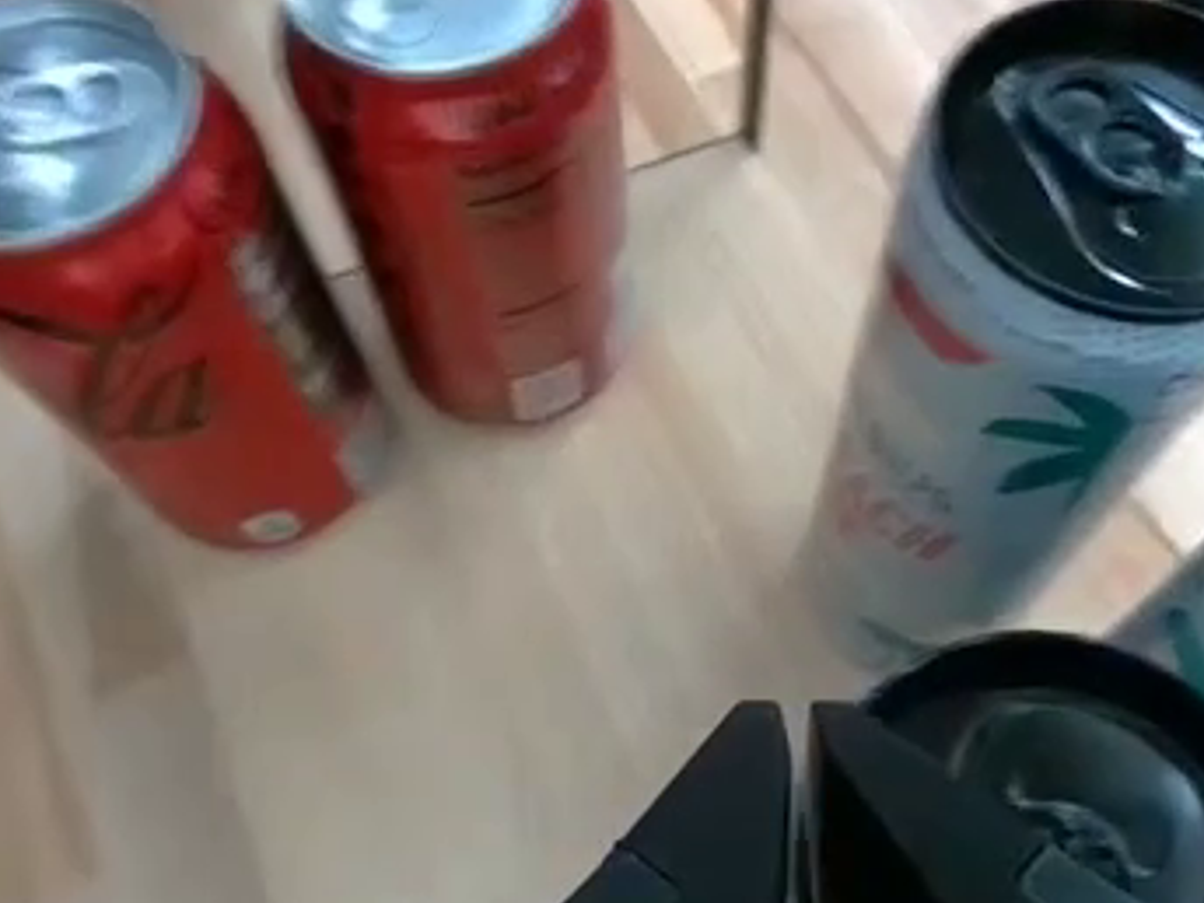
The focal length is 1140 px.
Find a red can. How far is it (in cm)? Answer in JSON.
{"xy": [57, 141], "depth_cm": 18.7}
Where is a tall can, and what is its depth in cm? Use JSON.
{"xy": [453, 78], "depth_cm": 19.6}
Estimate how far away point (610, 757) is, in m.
0.274
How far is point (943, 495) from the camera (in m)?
0.191
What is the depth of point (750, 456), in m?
0.306
